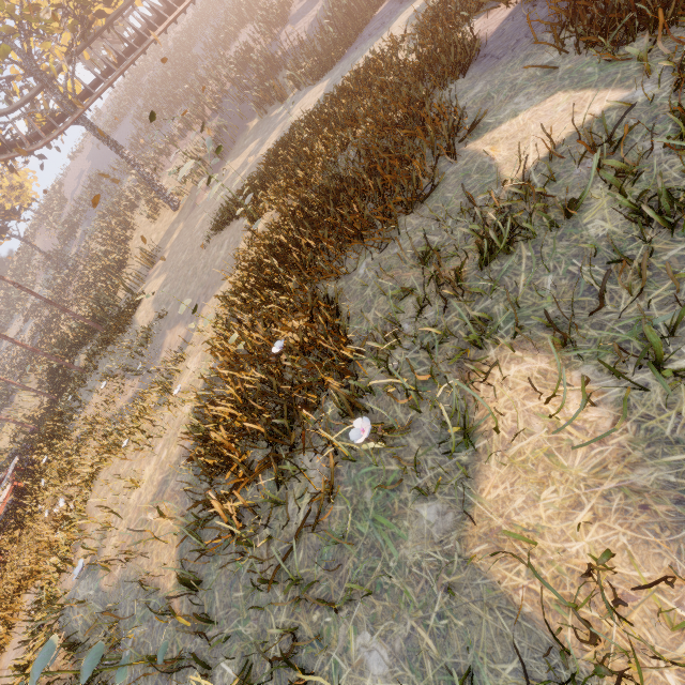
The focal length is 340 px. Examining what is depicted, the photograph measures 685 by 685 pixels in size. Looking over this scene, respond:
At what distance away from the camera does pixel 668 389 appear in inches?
62.6

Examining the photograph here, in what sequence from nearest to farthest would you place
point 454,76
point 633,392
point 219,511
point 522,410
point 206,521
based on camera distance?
1. point 633,392
2. point 522,410
3. point 219,511
4. point 206,521
5. point 454,76

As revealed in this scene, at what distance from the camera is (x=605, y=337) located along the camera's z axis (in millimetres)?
2223

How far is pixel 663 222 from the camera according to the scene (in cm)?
224

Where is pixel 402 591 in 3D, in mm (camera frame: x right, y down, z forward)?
(392, 1612, 2219)

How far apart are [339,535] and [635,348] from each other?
2350 mm

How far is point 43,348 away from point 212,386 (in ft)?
113

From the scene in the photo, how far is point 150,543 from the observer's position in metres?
4.42

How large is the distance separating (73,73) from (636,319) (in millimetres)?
26253

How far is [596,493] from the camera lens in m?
1.85

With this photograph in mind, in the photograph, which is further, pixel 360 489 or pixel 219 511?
pixel 219 511

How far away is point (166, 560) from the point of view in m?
4.02

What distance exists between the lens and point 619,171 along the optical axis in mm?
2576

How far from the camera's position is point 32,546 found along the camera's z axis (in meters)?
9.62

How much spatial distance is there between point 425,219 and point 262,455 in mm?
3423

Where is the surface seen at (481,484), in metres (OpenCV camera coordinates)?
(0.91, 0.93, 2.25)

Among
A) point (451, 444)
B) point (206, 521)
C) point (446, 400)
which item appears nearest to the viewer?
point (451, 444)

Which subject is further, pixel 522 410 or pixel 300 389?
pixel 300 389

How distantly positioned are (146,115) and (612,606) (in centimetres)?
5127

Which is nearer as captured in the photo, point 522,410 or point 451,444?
point 522,410

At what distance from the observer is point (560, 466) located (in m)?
2.02

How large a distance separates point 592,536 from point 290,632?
2077 mm

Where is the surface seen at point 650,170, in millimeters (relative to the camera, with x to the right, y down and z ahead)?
(2362, -1319, 2629)
